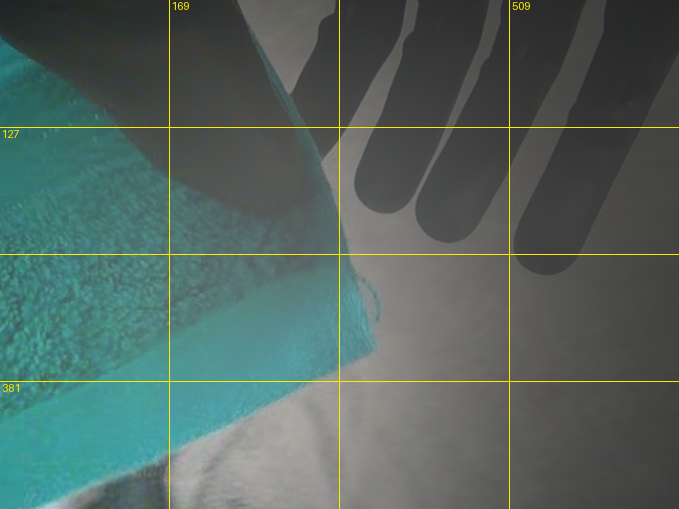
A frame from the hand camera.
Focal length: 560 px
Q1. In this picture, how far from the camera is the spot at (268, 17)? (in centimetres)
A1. 73 centimeters

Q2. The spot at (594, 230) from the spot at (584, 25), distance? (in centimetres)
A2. 24 centimeters

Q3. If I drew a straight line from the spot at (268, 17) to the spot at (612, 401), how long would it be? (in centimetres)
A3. 68 centimeters

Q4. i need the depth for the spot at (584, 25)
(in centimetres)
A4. 62 centimeters

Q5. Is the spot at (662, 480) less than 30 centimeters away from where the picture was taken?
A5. no

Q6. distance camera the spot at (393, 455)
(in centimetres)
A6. 83 centimeters

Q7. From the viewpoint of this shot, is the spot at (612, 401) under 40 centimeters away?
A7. no

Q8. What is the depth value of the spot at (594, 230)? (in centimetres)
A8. 67 centimeters

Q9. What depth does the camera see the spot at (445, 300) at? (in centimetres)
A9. 75 centimeters

